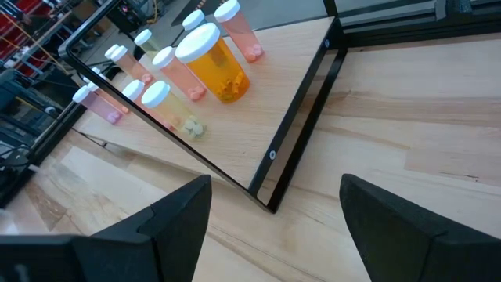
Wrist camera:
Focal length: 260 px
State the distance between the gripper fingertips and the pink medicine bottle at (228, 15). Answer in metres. 0.170 metres
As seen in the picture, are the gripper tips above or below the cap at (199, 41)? below
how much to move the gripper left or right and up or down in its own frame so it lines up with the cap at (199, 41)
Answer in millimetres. left 49 millimetres; up 57 millimetres
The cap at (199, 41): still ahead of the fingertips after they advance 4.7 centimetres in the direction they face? yes
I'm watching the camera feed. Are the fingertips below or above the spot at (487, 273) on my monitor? above
